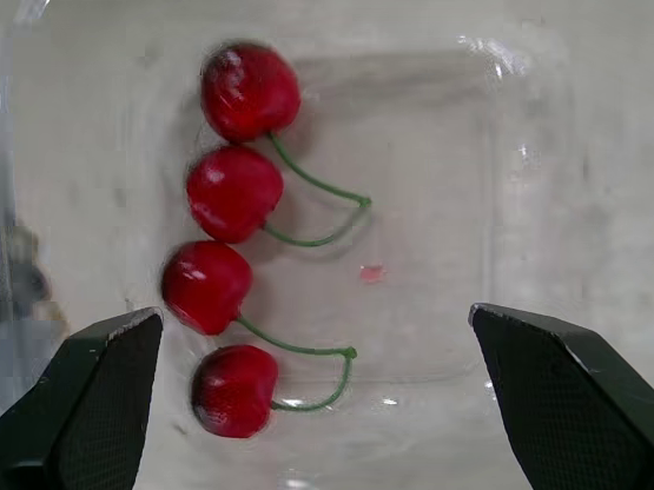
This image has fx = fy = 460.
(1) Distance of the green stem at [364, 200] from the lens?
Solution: 16.6 centimeters
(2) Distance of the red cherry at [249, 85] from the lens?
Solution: 14.3 centimeters
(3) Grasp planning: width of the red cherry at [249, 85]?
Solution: 3.3 centimeters
